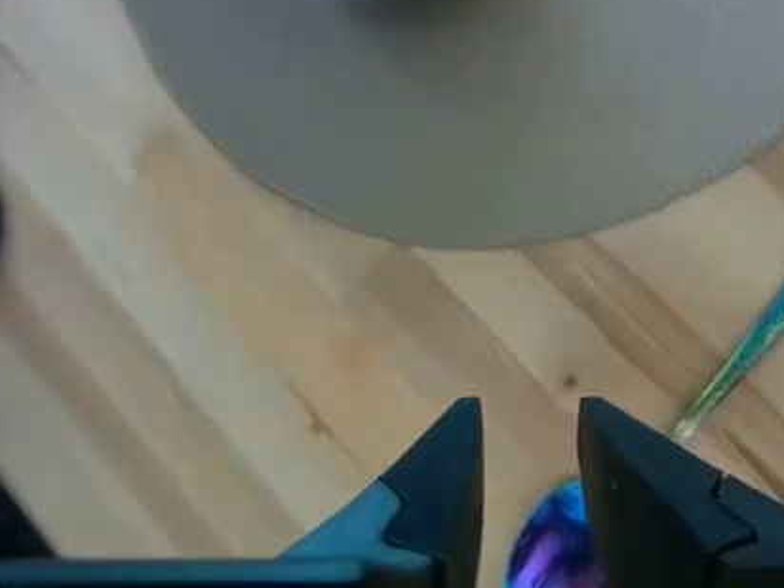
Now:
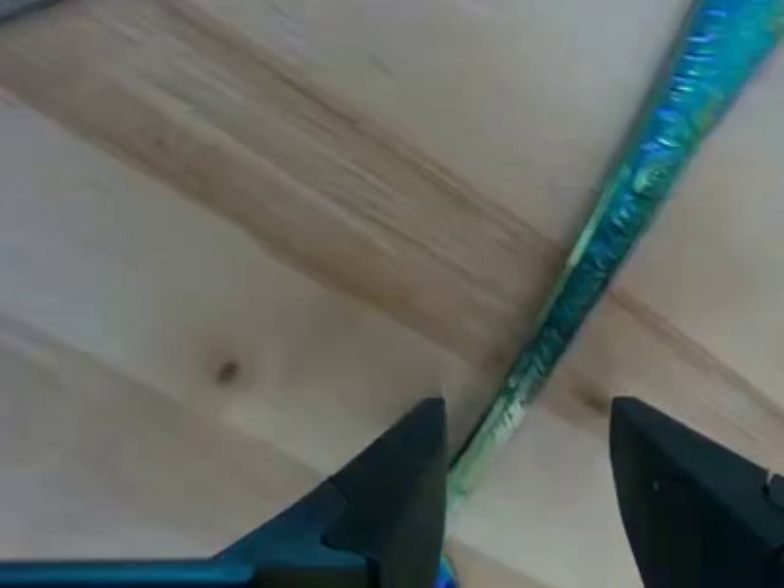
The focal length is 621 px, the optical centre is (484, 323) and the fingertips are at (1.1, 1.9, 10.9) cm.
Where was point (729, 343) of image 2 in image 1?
out of view
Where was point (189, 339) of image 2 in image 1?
[557, 363]
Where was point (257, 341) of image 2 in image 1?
[585, 371]
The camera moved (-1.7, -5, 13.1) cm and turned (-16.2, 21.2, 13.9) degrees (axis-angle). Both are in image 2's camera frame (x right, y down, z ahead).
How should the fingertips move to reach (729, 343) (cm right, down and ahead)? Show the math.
Match in image 1: out of view, so can't triangulate
Depth by eye ≈ 10.8 cm
Right of the camera = (x − centre x) × depth / focal length = (729 − 484) × 10.8 / 621 = 4.3 cm
Down from the camera = (y − centre y) × depth / focal length = (343 − 323) × 10.8 / 621 = 0.3 cm
Offset = (right, down, depth) − fingertips = (4.3, 0.3, 10.8) − (1.1, 1.9, 10.9) = (3.2, -1.6, -0.1) cm
Between the fingers? maybe
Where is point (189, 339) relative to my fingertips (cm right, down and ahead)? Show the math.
Match in image 1: (557, 363)
Lens distortion: small
With the camera's turn undone = (557, 363) rotated by (16.2, -21.2, -13.9) degrees = (309, 193)
Disparity in y = 193 − 339 = -146 px
Pixels from centre = 193 − 323 = -130 px
Depth = (focal length × move down − pixels from centre × move ahead) / disparity = (621 × (-5) − (-130) × 13.1) / (-146) = (-3105 − (-1703)) / (-146) = -1402 / (-146) = 9.6 cm
Right of the camera = (x − centre x) × depth / focal length = (189 − 484) × 9.6 / 621 = -4.6 cm
Down from the camera = (y − centre y) × depth / focal length = (339 − 323) × 9.6 / 621 = 0.2 cm
Offset = (right, down, depth) − fingertips = (-4.6, 0.2, 9.6) − (1.1, 1.9, 10.9) = (-5.7, -1.7, -1.3) cm
Between the fingers? no
